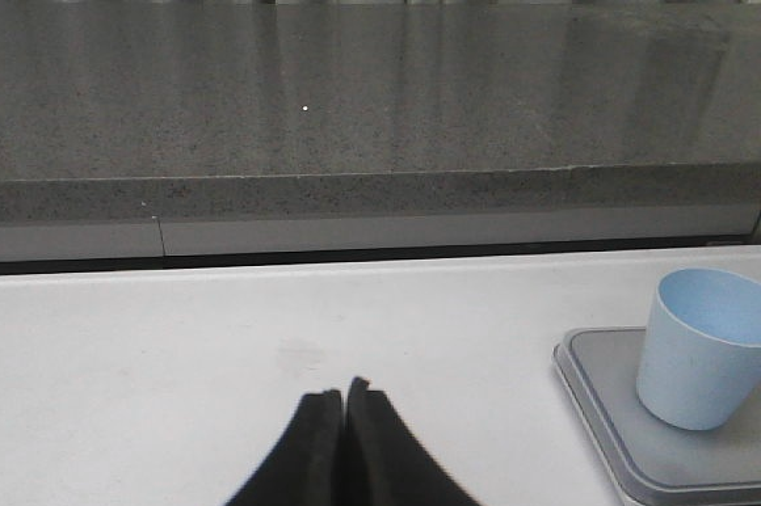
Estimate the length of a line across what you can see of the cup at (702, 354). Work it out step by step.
Physical size ≈ 10.0 cm
Opposite edges: (688, 427), (720, 271)
Size in pixels = sqrt((720 - 688)^2 + (427 - 271)^2) = 159 px
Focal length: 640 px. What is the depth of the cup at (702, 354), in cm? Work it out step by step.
Distance from the camera = focal length * physical size / size in pixels = 640 * 10.0 / 159 = 40.3 cm
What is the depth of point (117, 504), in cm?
40.0
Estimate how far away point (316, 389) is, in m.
0.479
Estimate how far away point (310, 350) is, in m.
0.519
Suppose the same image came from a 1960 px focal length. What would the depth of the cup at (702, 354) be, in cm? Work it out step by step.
Distance from the camera = focal length * physical size / size in pixels = 1960 * 10.0 / 159 = 123.3 cm
